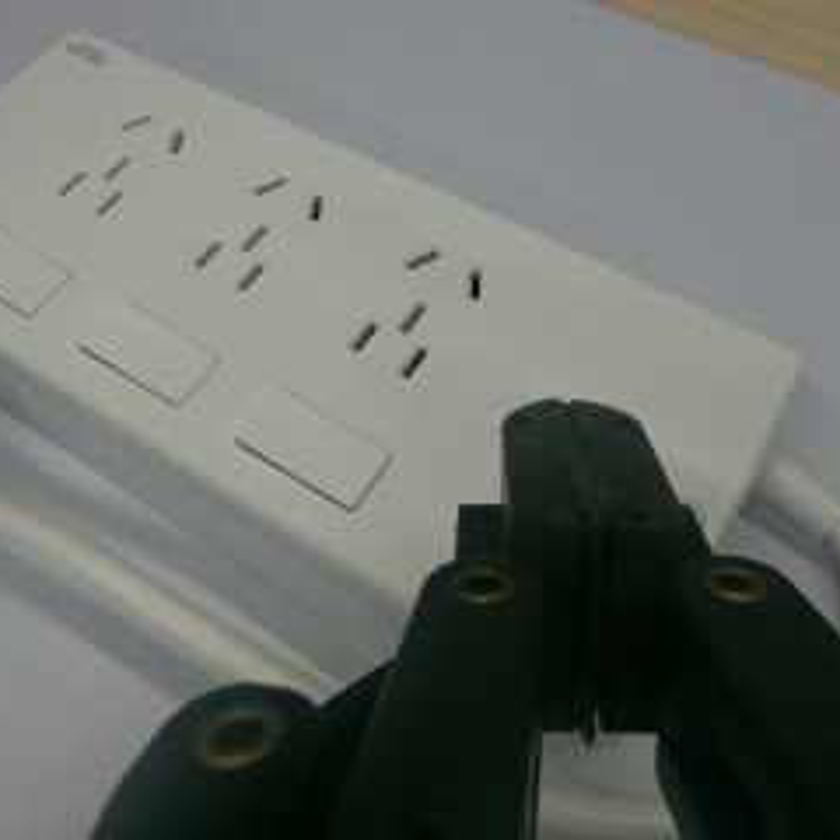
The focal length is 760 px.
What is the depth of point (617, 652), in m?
0.078
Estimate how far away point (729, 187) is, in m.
0.212
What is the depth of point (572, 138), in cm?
22.2
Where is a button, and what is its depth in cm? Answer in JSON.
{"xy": [292, 435], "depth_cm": 15.1}
